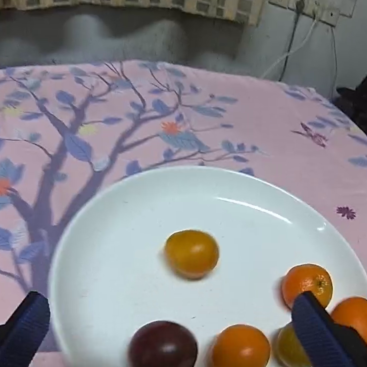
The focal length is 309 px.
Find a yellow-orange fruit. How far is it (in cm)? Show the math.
Pixel: (191, 253)
Edges: (164, 254), (219, 254)
Size in pixels = 219 - 164 = 55 px
Real size ≈ 4.1 cm
Distance from the camera = focal length × real size / size in pixels = 309 × 4.1 / 55 = 23.0 cm
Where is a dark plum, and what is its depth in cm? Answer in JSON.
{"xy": [163, 353], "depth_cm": 15.7}
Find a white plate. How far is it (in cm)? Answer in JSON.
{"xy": [124, 282], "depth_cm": 22.8}
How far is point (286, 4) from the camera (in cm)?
89.2
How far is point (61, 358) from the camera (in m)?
0.18
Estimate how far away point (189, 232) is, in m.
0.23
